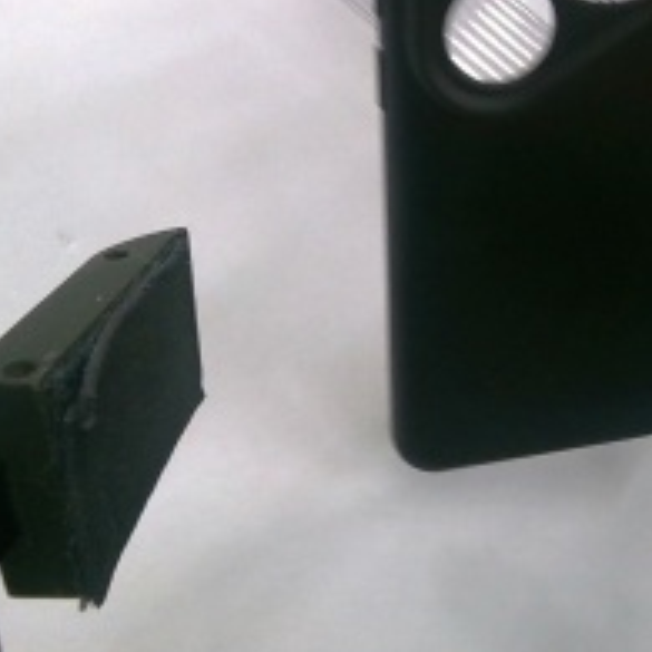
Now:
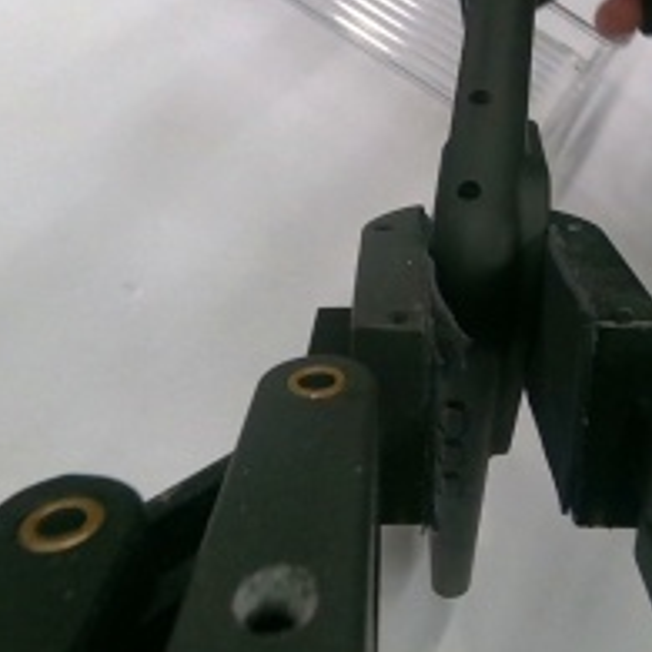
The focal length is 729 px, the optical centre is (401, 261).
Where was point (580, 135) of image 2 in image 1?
hidden
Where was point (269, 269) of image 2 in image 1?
[235, 251]
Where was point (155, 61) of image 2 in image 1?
[166, 15]
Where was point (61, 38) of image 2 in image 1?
out of view
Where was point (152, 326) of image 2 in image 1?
hidden
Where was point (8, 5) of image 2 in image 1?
out of view
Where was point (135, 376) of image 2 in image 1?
hidden
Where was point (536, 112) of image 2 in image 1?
hidden
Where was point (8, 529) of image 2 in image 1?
on the gripper
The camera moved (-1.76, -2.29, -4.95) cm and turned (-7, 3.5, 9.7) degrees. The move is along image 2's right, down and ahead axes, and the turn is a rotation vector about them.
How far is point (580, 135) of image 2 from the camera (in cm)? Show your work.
Match in image 1: hidden, so can't triangulate
Depth ≈ 36.7 cm
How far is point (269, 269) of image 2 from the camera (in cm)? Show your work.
Match in image 1: (235, 251)
Lens distortion: small
Corrected for the turn = (235, 251) rotated by (7, -3.5, -9.7) degrees = (179, 194)
Disparity in x = 179 - 269 = -90 px
Pixels from centre = 179 - 401 = -222 px
Depth = (focal length * move right - pixels from centre * move ahead) / disparity = (729 * (-1.76) - (-222) * (-4.95)) / (-90) = (-1283.04 - 1098.9) / (-90) = -2381.94 / (-90) = 26.5 cm
